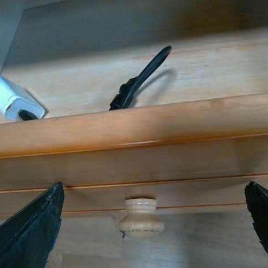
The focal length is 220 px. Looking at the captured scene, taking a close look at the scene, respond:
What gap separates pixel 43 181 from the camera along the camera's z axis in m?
0.098

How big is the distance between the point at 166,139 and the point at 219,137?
0.64 inches

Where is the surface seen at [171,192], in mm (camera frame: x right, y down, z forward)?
(20, 31, 117)

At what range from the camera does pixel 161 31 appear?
0.247 meters

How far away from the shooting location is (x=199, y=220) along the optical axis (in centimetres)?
41.7

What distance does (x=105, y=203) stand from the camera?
0.134m

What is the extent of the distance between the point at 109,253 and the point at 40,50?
0.371m

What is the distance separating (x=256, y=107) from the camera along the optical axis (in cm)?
6.8

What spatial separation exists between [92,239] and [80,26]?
0.383m

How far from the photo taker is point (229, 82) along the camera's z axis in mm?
198

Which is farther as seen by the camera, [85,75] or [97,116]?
[85,75]

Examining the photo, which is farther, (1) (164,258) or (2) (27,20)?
(1) (164,258)

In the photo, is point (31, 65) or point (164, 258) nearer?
point (31, 65)

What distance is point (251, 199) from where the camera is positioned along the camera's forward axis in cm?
9.0

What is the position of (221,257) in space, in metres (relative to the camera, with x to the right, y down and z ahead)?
(0.152, 0.216, 0.382)

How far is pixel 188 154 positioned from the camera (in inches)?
2.99

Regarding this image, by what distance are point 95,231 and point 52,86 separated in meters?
0.323
